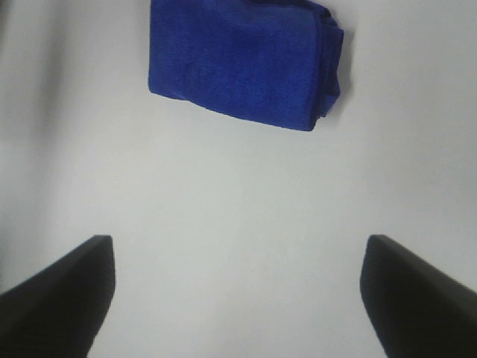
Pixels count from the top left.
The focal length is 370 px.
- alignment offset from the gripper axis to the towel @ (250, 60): Right by 1.3cm, then up by 4.7cm.
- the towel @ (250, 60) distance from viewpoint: 28.0cm.
